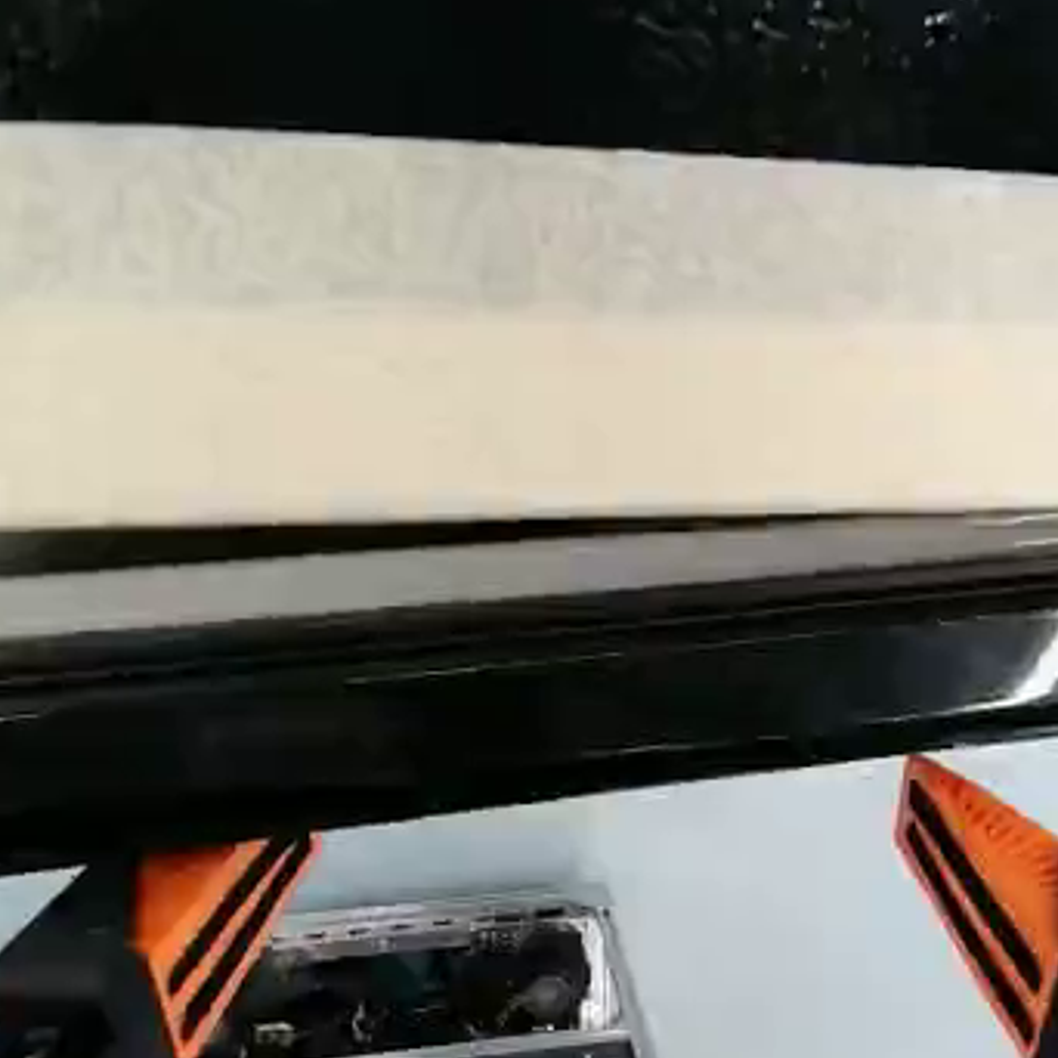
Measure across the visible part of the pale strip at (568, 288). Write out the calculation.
Physical span ≈ 5.1 cm
Edge pixels: (567, 150), (570, 519)
Apparent span = √((570 - 567)² + (519 - 150)²) = 369 px
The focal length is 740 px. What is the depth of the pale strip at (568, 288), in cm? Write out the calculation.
Distance from the camera = focal length × physical span / apparent span = 740 × 5.1 / 369 = 10.2 cm
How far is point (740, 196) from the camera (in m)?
0.11
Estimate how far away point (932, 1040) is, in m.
1.16
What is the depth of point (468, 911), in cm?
94.5
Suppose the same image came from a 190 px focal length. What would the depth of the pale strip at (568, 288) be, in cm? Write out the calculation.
Distance from the camera = focal length × physical span / apparent span = 190 × 5.1 / 369 = 2.6 cm
